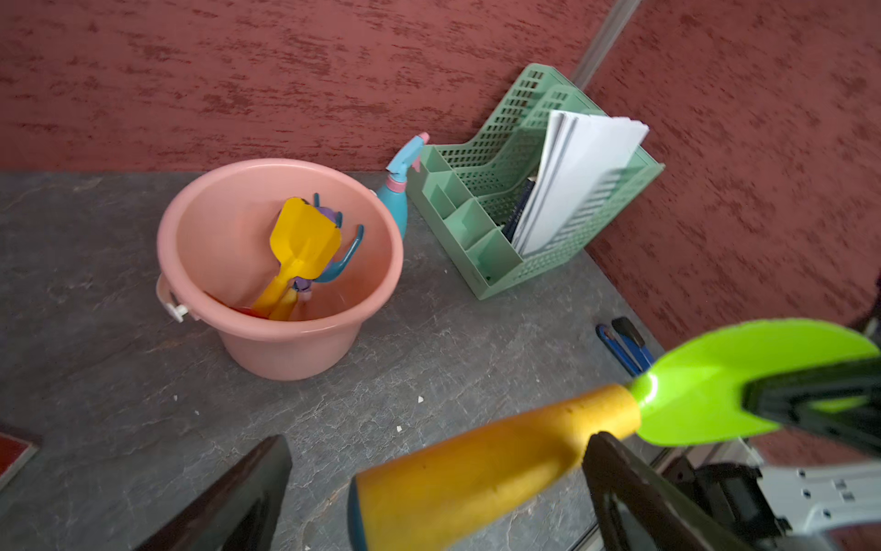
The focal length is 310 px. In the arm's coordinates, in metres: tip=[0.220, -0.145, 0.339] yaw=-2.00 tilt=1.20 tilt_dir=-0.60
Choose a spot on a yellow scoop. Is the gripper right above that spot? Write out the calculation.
Yellow scoop: pixel (304, 239)
Spot straight below the gripper: (437, 448)
Offset right in the image ≈ -0.084 m
Offset up in the image ≈ 0.234 m
Image right, in the arm's axes = (cos(yaw), sin(yaw)) = (cos(-2.00), sin(-2.00)) = (-0.416, -0.909)
Image up, in the arm's axes = (-sin(yaw), cos(yaw)) = (0.909, -0.416)
Move = offset right · image right + offset up · image up = -0.084 · (-0.416, -0.909) + 0.234 · (0.909, -0.416) = (0.248, -0.021) m
New position = tip + move = (0.220, -0.145) + (0.248, -0.021) = (0.468, -0.166) m
Length of the move = √(0.248² + (-0.021)²) = 0.249 m
Lined up (within 0.02 m)? 0.249 ≥ 0.02, so no
